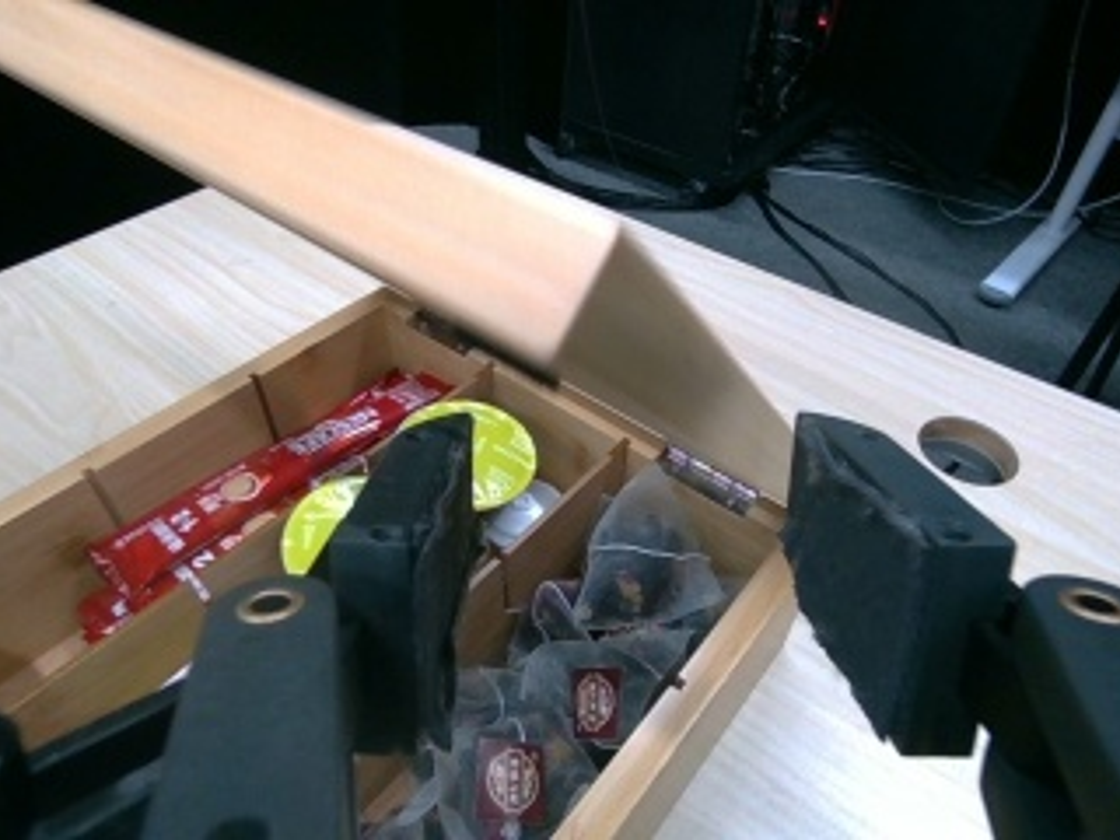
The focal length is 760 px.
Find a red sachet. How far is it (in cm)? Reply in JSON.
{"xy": [187, 523], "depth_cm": 27.7}
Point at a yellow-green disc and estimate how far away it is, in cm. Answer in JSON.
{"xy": [502, 439], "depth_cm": 29.1}
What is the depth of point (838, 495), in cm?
8.3
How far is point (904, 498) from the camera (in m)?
0.077
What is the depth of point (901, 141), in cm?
185.1
